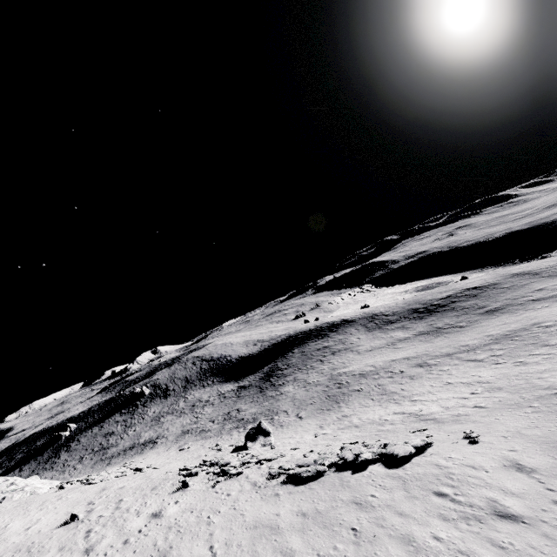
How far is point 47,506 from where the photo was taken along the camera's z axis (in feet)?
70.6

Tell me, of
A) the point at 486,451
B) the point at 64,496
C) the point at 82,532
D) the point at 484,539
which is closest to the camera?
the point at 484,539

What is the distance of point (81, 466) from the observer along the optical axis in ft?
205

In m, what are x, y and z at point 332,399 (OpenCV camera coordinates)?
(7.07, 15.78, 36.19)

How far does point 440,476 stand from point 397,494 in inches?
88.0

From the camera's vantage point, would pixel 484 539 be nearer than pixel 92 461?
Yes

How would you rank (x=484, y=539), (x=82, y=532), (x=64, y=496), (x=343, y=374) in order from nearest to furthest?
1. (x=484, y=539)
2. (x=82, y=532)
3. (x=64, y=496)
4. (x=343, y=374)

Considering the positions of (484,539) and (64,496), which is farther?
(64,496)

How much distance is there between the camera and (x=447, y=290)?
73.1 meters

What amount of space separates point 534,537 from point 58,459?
314 feet

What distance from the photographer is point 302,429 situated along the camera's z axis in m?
31.2

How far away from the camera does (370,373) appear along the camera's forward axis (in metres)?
39.8

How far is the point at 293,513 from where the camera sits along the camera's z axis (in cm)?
1284

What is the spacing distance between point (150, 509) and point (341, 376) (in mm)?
32022

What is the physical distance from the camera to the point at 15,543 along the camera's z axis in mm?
16203

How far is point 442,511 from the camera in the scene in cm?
1071

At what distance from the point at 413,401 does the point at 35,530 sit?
3016cm

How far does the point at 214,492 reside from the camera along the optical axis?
56.6 ft

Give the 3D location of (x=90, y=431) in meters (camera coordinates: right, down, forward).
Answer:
(-53.45, 43.53, 79.38)

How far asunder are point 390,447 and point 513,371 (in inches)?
628

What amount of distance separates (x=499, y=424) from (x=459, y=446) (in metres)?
3.46

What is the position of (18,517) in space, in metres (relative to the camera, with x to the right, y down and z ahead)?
(-19.11, 17.57, 20.48)

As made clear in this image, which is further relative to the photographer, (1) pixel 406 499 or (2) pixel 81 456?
(2) pixel 81 456
